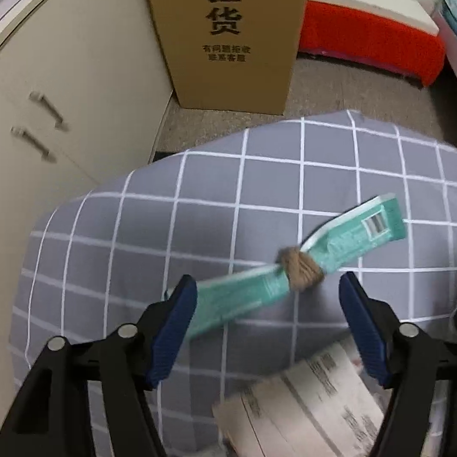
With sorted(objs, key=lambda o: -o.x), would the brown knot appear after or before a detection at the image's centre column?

Before.

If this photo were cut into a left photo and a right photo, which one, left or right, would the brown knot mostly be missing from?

Left.

